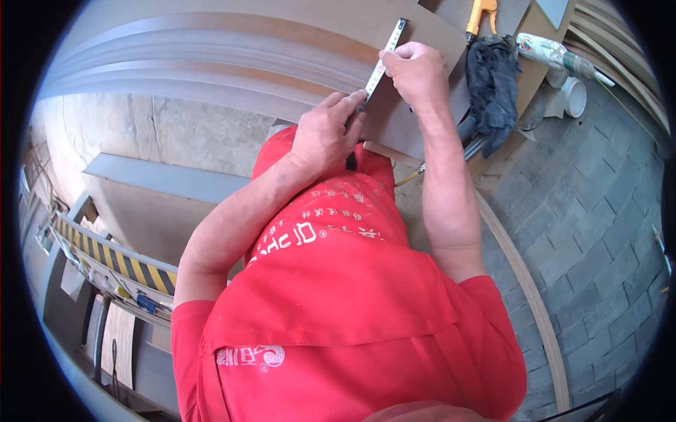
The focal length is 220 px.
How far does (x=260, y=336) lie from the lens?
0.150 m

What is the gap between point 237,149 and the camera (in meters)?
1.320

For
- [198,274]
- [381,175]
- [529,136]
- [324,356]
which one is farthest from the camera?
[529,136]

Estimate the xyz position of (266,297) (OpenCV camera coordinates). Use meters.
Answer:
(-0.081, 0.088, 0.184)

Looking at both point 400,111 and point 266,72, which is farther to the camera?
point 400,111

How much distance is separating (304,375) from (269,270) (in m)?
0.123

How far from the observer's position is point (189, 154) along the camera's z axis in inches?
50.85

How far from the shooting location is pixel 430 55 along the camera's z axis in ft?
0.721

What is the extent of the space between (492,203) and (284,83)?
2.043 metres

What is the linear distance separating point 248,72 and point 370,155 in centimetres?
30.6

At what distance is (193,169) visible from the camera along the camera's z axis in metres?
1.381

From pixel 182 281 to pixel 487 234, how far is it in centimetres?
215.8

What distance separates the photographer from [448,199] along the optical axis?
0.962 feet

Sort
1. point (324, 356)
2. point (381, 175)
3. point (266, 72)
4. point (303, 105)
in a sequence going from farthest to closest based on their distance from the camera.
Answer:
1. point (381, 175)
2. point (303, 105)
3. point (266, 72)
4. point (324, 356)

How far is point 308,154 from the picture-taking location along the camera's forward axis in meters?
0.303

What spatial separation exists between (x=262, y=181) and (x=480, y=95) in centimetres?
41.9

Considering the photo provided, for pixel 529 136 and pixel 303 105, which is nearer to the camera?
pixel 303 105

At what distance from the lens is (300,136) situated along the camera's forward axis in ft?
1.008

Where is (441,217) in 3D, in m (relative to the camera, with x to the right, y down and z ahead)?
(0.142, 0.017, 0.316)

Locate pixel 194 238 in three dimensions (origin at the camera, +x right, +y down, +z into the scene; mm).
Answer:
(-228, 47, 255)

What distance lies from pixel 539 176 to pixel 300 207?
190.4 cm

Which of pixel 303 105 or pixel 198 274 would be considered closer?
pixel 198 274

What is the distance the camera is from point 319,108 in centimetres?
28.8
